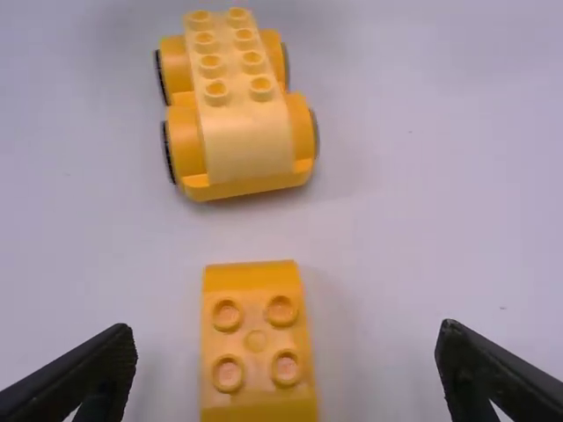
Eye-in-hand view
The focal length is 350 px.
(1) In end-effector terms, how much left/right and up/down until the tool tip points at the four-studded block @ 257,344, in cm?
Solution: left 0.8 cm, down 0.2 cm
